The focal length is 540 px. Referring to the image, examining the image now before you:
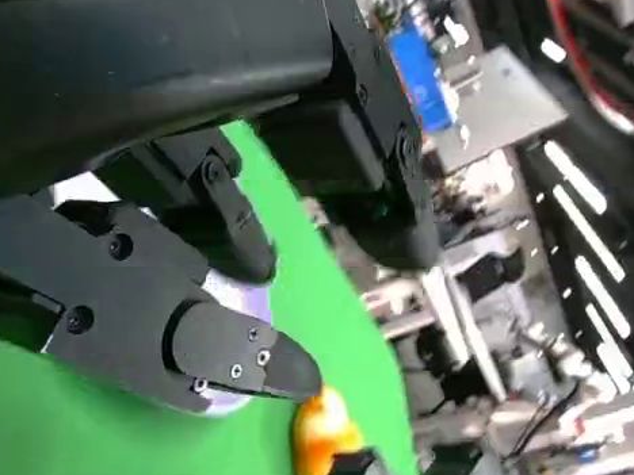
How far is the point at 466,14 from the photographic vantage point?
220.42 inches

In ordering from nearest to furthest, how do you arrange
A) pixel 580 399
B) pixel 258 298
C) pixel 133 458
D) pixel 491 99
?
pixel 133 458
pixel 258 298
pixel 491 99
pixel 580 399

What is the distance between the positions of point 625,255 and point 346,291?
17.857 ft

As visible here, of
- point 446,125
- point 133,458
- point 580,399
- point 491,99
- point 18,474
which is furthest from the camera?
point 580,399

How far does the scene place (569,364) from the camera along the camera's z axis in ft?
7.356

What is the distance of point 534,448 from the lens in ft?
8.465

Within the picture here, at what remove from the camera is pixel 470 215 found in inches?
216.64

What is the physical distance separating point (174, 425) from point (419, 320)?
2298 millimetres

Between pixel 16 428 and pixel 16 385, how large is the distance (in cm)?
1.7

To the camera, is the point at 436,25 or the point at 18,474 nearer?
the point at 18,474

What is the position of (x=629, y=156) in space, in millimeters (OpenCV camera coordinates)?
(2919, -764, 4808)

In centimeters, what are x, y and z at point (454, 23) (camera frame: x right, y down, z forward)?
(148.8, -232.9, 564.5)

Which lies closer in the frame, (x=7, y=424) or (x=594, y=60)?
(x=7, y=424)

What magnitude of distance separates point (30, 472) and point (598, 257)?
5.917m

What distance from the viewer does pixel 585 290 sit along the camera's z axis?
5.350m

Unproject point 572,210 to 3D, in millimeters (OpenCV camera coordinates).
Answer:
(2625, -280, 5347)

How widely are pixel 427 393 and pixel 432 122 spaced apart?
9.757 ft

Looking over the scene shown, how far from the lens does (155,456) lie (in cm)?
26.4

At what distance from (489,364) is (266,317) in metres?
2.782

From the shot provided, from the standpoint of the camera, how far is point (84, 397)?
23.9 centimetres

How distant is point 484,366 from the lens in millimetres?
2823

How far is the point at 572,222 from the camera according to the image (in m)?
5.350
